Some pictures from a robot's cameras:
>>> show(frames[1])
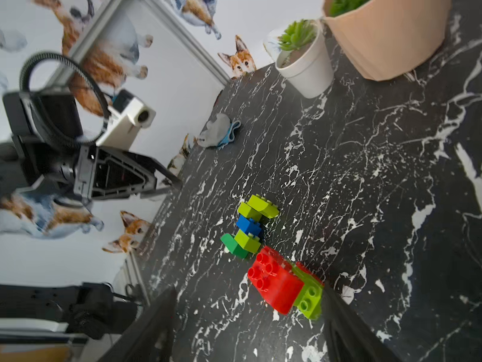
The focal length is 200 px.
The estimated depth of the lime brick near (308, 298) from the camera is 206 mm.
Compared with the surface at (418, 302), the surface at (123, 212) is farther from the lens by 584 mm.
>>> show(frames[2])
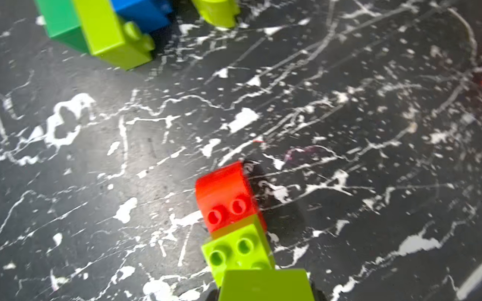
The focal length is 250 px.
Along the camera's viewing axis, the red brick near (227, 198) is 153 mm out.
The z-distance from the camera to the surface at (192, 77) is 174 mm.
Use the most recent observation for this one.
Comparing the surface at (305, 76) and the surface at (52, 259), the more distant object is the surface at (52, 259).
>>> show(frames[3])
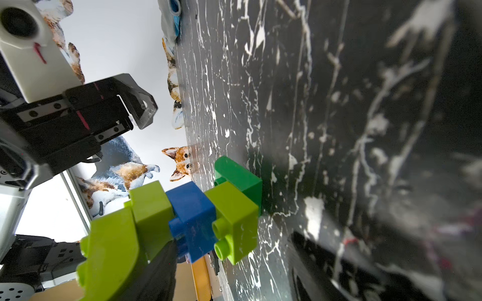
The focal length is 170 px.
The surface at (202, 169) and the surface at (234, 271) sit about 182 mm from each other.
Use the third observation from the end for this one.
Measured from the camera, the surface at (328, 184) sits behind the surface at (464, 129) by 92 mm.
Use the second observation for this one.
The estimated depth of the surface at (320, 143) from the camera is 164 mm.
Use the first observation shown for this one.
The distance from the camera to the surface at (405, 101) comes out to 270 mm.
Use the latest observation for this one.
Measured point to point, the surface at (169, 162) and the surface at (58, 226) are 450 mm apart.
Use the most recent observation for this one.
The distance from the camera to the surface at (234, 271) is 244 mm.
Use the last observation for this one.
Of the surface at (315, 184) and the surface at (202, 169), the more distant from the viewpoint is the surface at (202, 169).
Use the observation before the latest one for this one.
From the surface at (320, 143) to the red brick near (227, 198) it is 70 mm.
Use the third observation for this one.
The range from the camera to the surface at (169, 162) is 694 mm.
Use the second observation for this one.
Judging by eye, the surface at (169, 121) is 178 mm from the camera.
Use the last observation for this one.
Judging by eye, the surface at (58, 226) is 624 mm from the camera.
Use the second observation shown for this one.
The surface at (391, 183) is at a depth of 158 mm.
